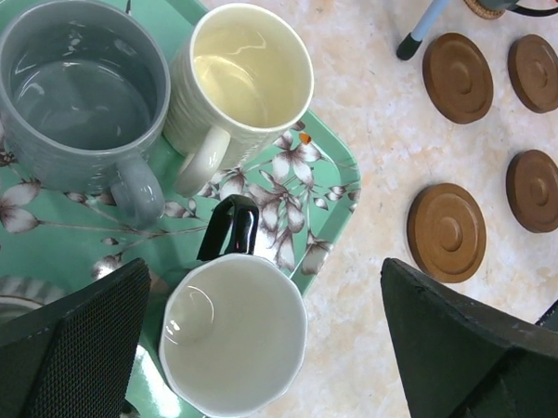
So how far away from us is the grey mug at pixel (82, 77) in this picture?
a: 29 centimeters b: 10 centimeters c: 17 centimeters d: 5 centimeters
a
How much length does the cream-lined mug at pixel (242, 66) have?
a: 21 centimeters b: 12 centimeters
b
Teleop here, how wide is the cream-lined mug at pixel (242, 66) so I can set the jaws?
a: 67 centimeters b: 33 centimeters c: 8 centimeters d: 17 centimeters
c
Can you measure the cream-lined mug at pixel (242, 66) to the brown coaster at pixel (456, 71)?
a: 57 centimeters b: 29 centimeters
b
